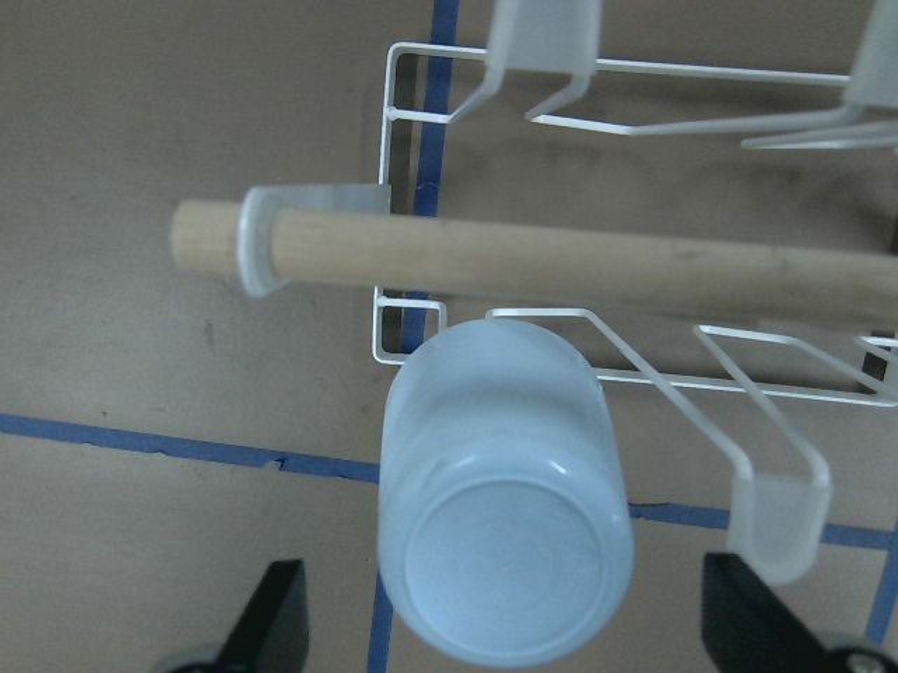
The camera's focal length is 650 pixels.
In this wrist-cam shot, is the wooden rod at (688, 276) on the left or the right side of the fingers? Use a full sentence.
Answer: To grasp the wooden rod at (688, 276), the jaws have to slide right.
